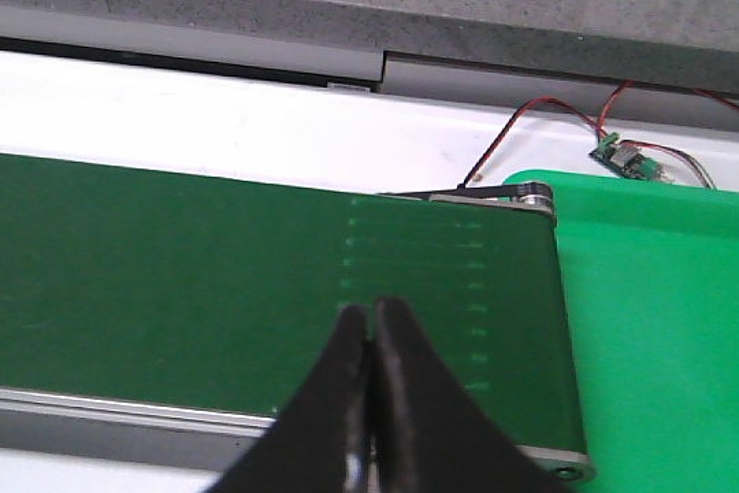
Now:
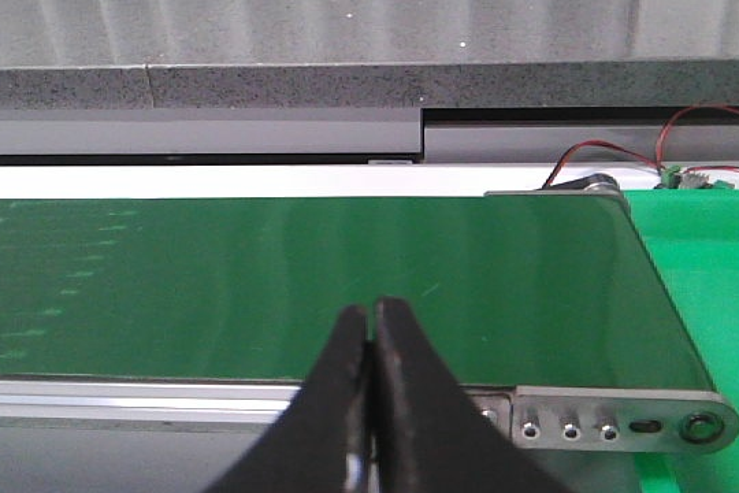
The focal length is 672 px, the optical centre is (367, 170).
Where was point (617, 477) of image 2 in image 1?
hidden
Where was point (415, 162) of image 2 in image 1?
[373, 90]
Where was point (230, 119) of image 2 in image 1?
[189, 30]
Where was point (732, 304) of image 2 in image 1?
[626, 301]
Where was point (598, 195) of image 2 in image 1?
[531, 210]
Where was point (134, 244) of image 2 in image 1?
[99, 229]
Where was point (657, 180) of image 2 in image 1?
[595, 142]
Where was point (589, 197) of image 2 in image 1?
[522, 213]
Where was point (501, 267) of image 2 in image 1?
[433, 294]
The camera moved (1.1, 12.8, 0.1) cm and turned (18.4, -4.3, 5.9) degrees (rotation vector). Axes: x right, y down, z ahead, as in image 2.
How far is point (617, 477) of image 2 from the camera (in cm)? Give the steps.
Match in image 1: hidden, so can't triangulate
Estimated depth ≈ 26.9 cm
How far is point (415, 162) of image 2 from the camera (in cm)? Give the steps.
Match in image 1: (373, 90)
Lens distortion: small
Without the rotation = (373, 90) rotated by (-18.4, 4.3, -5.9) degrees = (427, 305)
Disparity in y = 305 - 162 = 143 px
Pixels from centre = 305 - 170 = 135 px
Depth = (focal length · move down - pixels from centre · move ahead) / disparity = (672 · 12.8 - 135 · 0.1) / 143 = (8601.6 - 13.5) / 143 = 8588.1 / 143 = 60.1 cm
